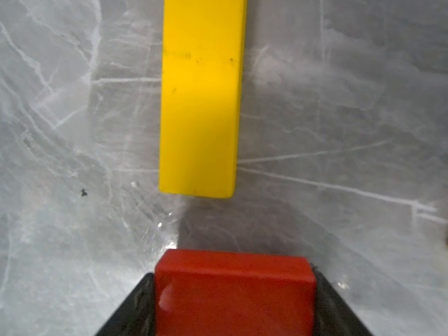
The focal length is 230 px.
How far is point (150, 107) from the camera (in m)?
0.10
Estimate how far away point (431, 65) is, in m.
0.09
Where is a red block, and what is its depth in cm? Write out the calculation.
Location: (230, 299)
Edges: (156, 295), (313, 306)
Size in the image = √((313 − 156)² + (306 − 295)²) = 157 px
Actual size ≈ 5.7 cm
Distance = focal length × actual size / size in the image = 230 × 5.7 / 157 = 8.4 cm
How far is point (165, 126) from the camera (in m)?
0.09
